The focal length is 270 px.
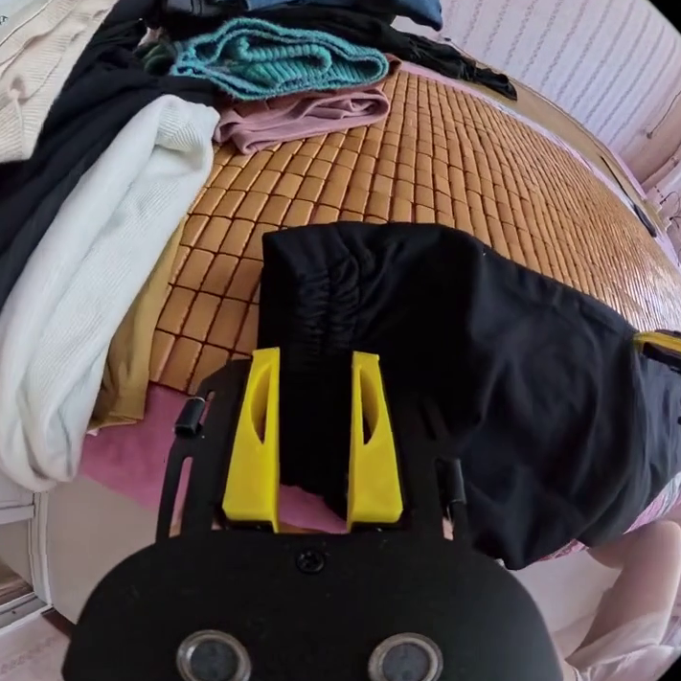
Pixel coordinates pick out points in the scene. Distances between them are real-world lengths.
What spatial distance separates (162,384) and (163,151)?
163 millimetres

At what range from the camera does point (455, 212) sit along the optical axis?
0.271 meters

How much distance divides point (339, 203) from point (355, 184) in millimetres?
40

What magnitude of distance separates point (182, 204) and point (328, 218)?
0.134 m

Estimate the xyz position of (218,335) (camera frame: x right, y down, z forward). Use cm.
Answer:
(-9.0, -0.4, 18.6)

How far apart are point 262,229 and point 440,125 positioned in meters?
0.378

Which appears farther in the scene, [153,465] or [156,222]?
[153,465]

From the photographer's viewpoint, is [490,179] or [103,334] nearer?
[103,334]

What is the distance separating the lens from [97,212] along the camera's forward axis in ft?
0.298

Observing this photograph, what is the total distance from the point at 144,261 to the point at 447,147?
0.416 metres

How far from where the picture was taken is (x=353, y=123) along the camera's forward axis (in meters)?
0.295

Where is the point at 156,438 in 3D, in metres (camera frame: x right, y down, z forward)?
(-0.132, 0.070, 0.158)

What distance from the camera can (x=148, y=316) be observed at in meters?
0.171

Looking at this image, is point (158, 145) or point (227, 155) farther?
point (227, 155)

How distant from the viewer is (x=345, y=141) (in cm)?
29.4

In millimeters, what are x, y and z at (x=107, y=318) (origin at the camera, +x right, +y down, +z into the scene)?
(-116, -12, 104)

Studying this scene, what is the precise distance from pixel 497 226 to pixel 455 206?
59 millimetres

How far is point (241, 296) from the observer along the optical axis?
0.199 metres

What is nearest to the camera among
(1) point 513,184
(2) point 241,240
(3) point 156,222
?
(3) point 156,222

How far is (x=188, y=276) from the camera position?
0.650 ft

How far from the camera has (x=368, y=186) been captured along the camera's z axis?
0.262 meters

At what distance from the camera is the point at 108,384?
139 millimetres

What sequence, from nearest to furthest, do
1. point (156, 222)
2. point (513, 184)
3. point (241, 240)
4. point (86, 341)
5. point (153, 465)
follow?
point (86, 341)
point (156, 222)
point (153, 465)
point (241, 240)
point (513, 184)
